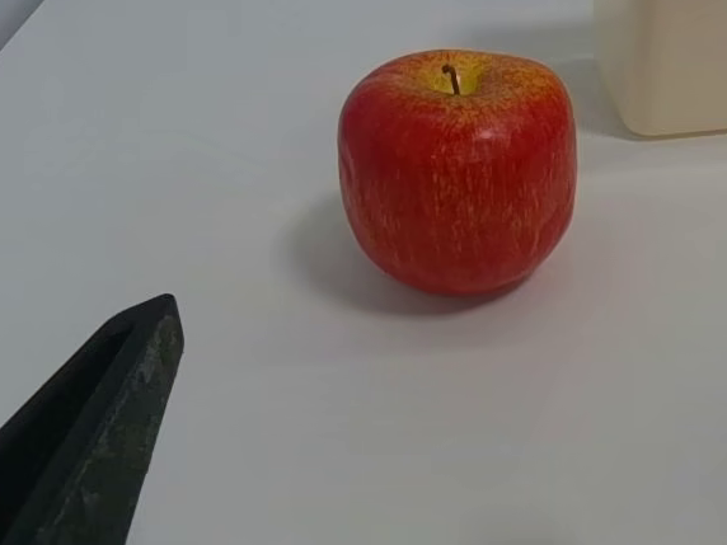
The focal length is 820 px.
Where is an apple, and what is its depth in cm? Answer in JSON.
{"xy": [456, 113], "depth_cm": 23.0}
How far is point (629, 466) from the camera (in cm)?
21.6
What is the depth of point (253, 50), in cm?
45.4
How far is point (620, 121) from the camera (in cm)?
35.3
